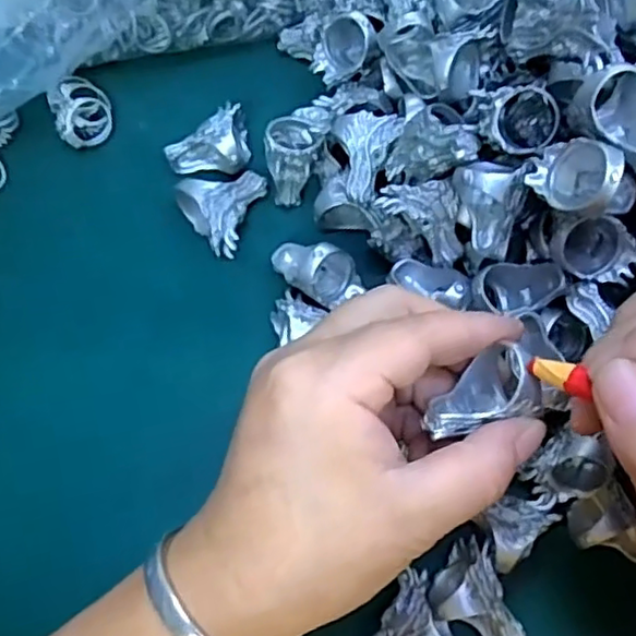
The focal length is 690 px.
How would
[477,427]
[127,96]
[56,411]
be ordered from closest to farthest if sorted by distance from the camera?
[477,427] < [56,411] < [127,96]

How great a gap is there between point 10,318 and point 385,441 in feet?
0.652

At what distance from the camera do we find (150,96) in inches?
13.51

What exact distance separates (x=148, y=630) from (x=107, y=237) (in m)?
0.186

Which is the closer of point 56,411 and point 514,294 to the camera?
point 514,294

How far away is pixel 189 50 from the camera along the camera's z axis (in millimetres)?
338

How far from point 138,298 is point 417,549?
0.182m

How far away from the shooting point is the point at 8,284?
1.062 feet

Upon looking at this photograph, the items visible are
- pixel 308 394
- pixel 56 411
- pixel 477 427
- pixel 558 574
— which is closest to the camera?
pixel 308 394

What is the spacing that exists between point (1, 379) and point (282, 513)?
177 mm

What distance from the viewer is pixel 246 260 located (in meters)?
0.311

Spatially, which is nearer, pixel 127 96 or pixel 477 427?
pixel 477 427

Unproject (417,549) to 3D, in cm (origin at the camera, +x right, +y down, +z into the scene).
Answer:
(2.8, 6.5, 19.3)

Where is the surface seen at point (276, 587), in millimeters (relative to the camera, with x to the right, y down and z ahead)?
(-10, 71, 186)

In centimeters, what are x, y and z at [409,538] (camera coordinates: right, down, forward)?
(2.6, 6.1, 19.1)

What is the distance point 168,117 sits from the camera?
0.340 m

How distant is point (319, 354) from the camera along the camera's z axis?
195 millimetres

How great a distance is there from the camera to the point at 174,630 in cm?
19.3

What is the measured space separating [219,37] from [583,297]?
0.212 metres

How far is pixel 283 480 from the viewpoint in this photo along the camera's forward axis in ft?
0.608

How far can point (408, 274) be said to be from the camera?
28.5cm

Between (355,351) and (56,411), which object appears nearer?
(355,351)
